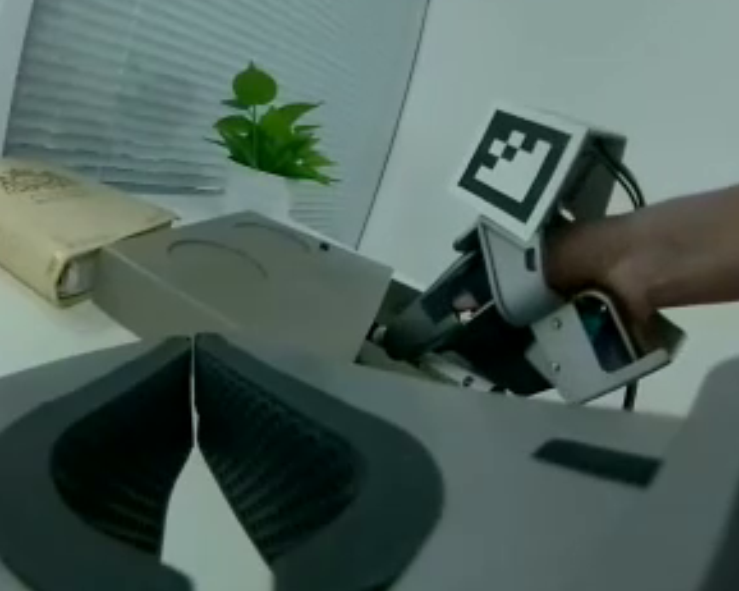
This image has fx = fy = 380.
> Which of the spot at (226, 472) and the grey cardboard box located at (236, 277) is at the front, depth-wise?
The spot at (226, 472).
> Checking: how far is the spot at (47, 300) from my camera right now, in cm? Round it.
21 cm.
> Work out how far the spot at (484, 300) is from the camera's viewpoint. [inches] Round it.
10 in.
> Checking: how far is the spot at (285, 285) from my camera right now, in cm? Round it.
30 cm.
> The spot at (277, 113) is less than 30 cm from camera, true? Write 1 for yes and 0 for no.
0
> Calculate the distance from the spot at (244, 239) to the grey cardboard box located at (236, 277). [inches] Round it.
4 in.
